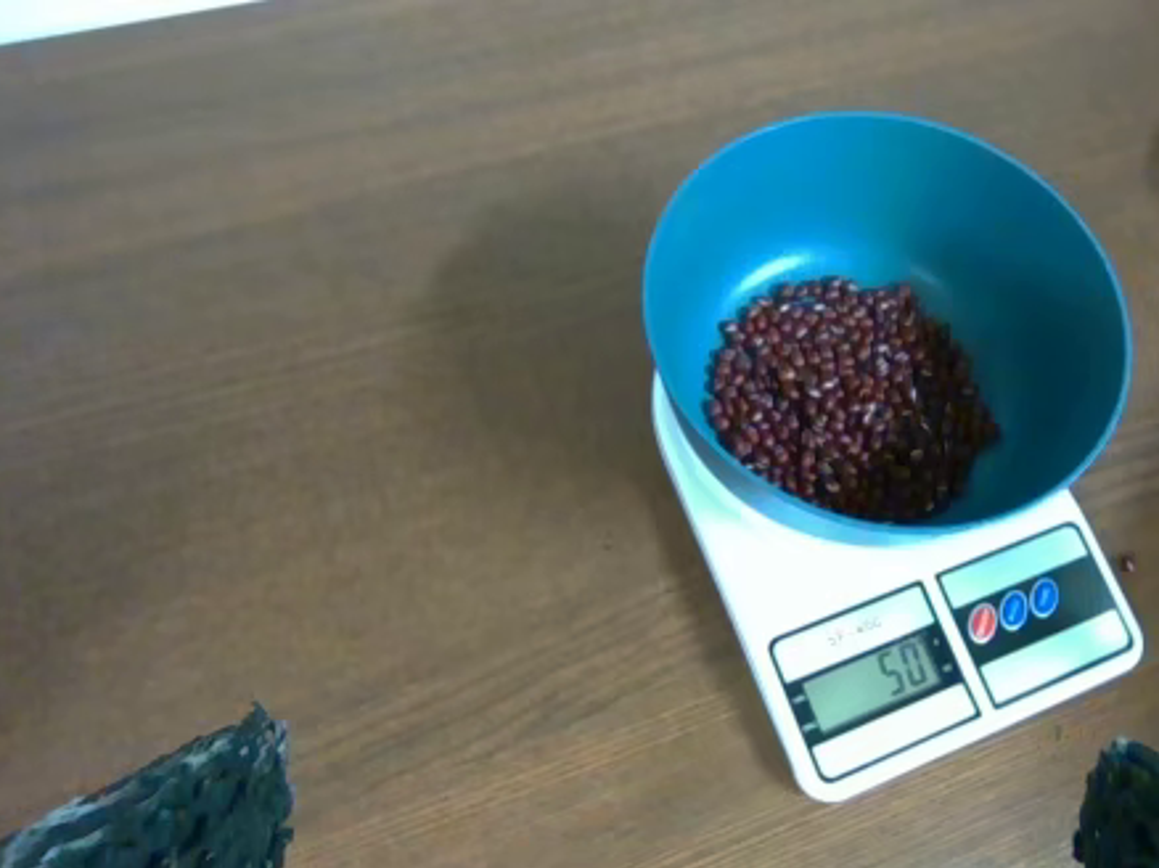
> how wide would u say the bowl seen at (871, 197) is
A: 55 millimetres B: 165 millimetres C: 95 millimetres
B: 165 millimetres
> Give the depth of the display relative to the camera.
A: 94 millimetres B: 607 millimetres C: 176 millimetres D: 326 millimetres
D: 326 millimetres
> How much is the distance from the display seen at (885, 676) to the bowl seen at (871, 197)?
A: 192 millimetres B: 96 millimetres
A: 192 millimetres
